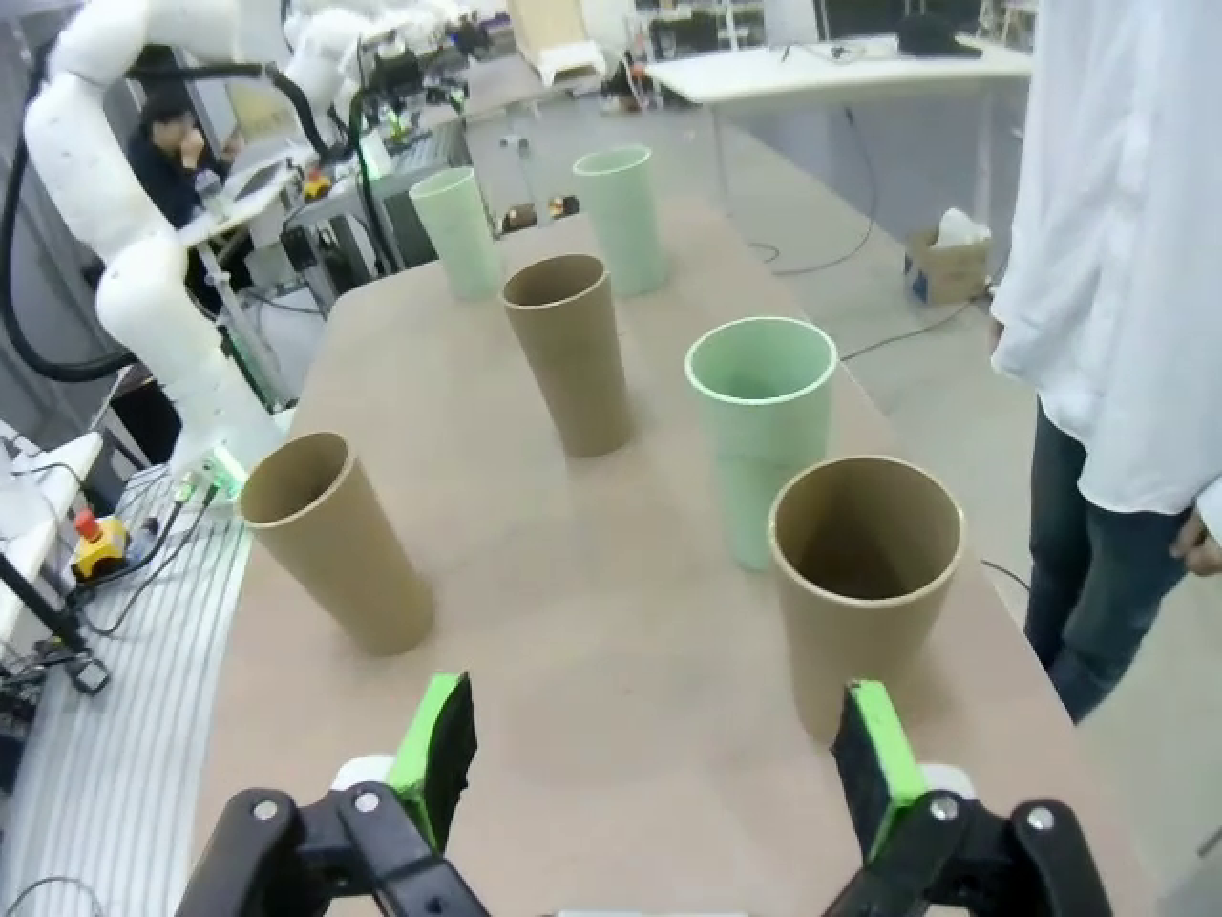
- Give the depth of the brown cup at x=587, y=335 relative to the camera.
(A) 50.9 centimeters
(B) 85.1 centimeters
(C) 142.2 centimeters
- (A)
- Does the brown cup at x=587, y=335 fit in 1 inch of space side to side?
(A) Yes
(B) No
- (B)
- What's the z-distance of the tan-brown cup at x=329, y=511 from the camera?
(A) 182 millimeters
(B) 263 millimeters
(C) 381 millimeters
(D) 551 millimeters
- (C)
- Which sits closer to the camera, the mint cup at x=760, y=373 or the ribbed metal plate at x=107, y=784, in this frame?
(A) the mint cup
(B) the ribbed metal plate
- (A)
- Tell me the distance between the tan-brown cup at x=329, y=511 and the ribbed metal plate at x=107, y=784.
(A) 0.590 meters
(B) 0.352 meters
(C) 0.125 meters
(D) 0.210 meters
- (A)
